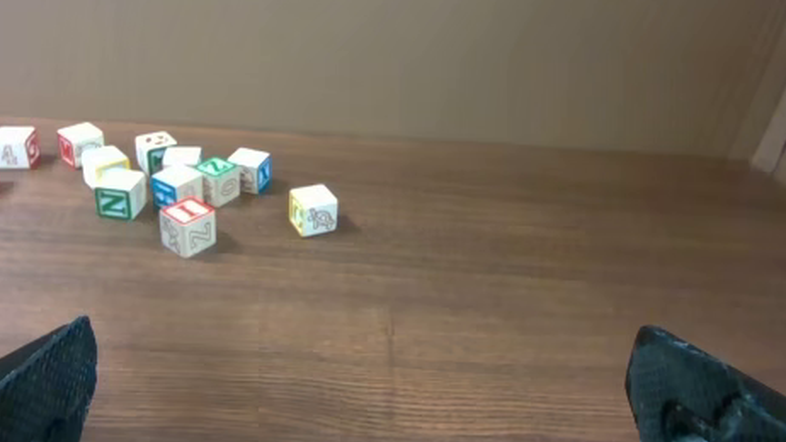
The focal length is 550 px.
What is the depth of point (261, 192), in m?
0.50
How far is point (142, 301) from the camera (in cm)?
36.0
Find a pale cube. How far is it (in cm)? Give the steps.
Position in the image: (312, 201)
Endpoints: (313, 186), (313, 235)
Span in pixels = 235 − 186 = 49 px
Actual span ≈ 4.0 cm
Depth = focal length × actual span / span in pixels = 550 × 4.0 / 49 = 44.9 cm
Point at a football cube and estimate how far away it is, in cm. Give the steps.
Position in the image: (187, 218)
Endpoints: (187, 198), (187, 255)
Span in pixels = 255 − 198 = 57 px
Actual span ≈ 4.3 cm
Depth = focal length × actual span / span in pixels = 550 × 4.3 / 57 = 41.5 cm
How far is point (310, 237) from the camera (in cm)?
44.3
